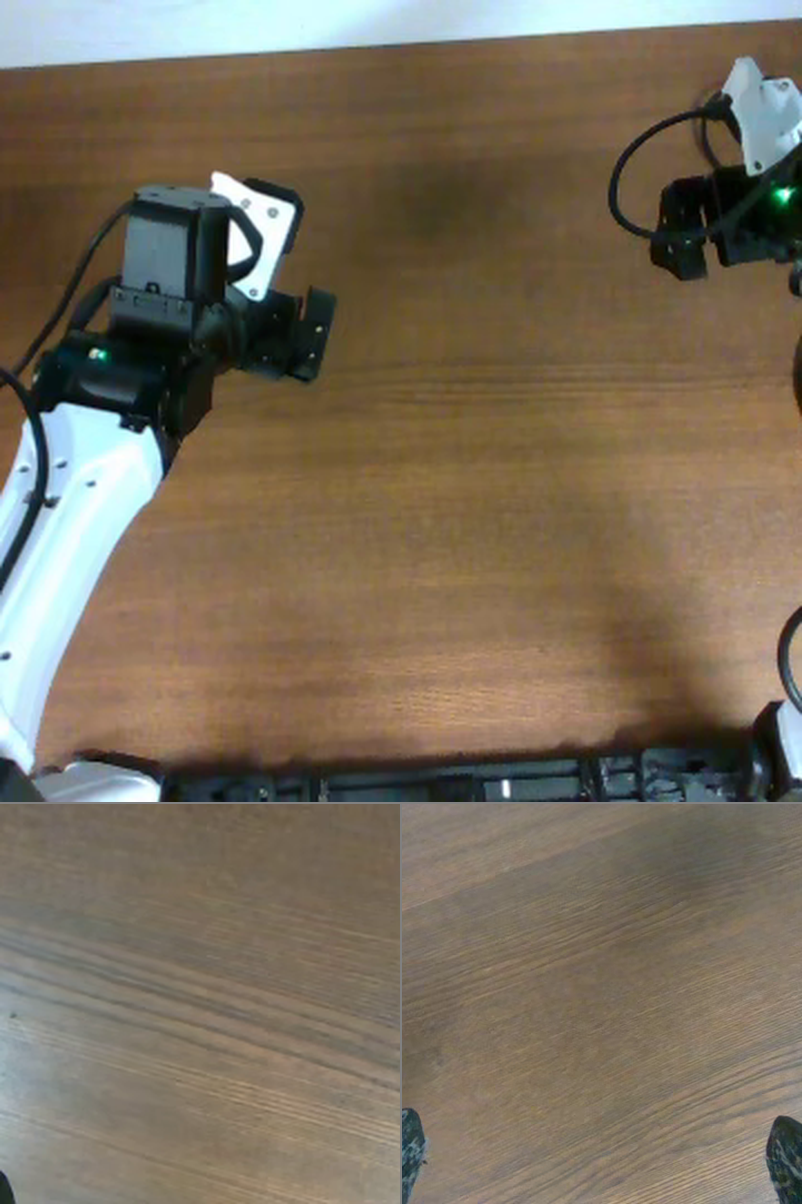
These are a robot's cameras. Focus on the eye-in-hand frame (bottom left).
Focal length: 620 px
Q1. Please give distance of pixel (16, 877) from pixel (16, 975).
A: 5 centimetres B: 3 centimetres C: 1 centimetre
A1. A

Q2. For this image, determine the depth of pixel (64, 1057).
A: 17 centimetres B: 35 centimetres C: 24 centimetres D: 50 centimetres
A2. B

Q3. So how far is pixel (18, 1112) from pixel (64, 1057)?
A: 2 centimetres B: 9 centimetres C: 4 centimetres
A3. C

